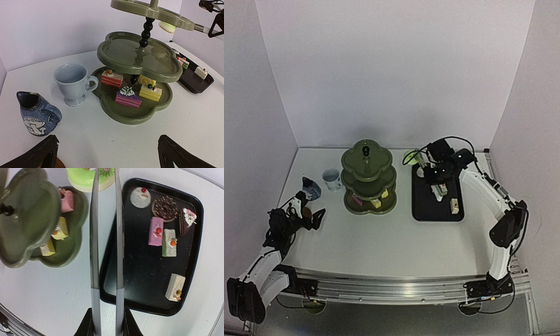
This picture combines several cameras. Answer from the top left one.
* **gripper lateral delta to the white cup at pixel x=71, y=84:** 80 mm to the left
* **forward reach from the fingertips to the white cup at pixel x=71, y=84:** 164 mm
